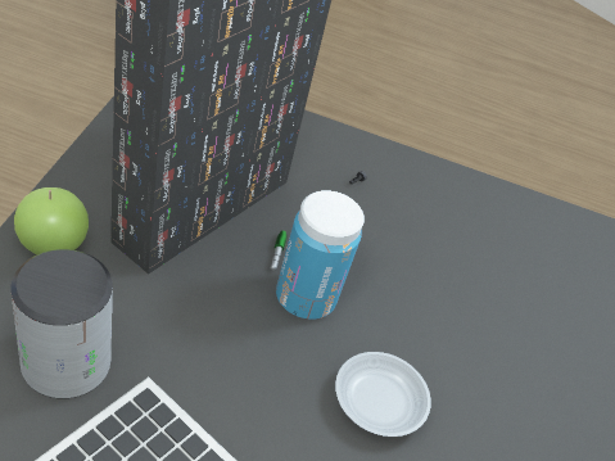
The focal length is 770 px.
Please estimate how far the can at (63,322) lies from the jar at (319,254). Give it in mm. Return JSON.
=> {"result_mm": 225}
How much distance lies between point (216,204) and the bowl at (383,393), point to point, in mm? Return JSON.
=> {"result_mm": 246}
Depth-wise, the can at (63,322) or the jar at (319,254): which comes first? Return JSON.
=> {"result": "can"}
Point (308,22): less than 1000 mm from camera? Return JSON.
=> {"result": true}
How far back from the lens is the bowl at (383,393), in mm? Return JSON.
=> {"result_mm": 695}
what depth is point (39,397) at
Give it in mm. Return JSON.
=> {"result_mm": 627}
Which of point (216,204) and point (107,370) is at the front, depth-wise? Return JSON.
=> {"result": "point (107,370)"}
